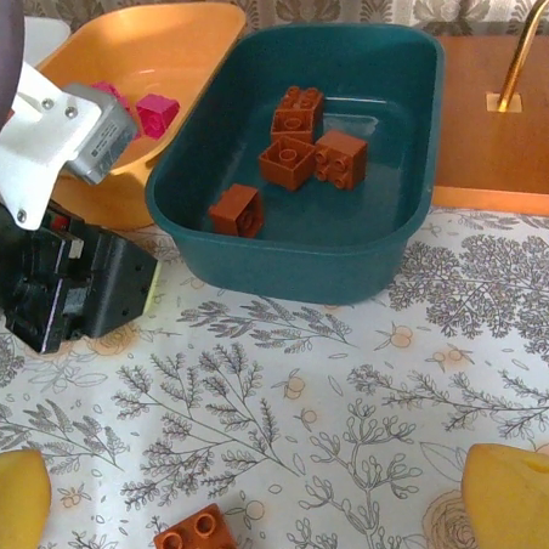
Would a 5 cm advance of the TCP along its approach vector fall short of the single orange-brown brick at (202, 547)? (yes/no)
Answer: Yes
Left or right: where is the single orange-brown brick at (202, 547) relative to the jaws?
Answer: Left
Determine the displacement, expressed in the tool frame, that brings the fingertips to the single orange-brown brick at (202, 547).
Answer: 2.1 cm to the left, 11.5 cm down, 6.9 cm forward
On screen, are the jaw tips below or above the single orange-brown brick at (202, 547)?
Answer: Above
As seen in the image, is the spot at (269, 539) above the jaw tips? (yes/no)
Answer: No
